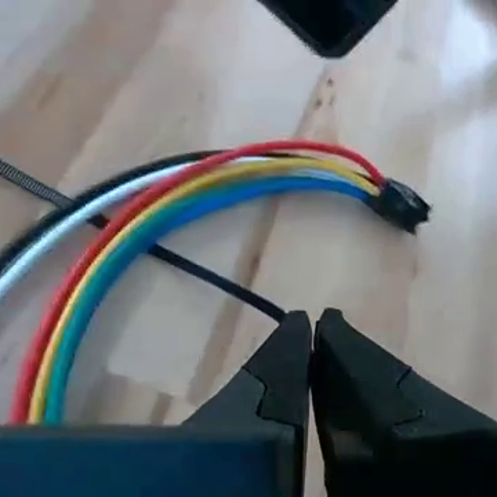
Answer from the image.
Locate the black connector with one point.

x=407, y=207

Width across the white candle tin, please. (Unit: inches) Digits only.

Not in view.

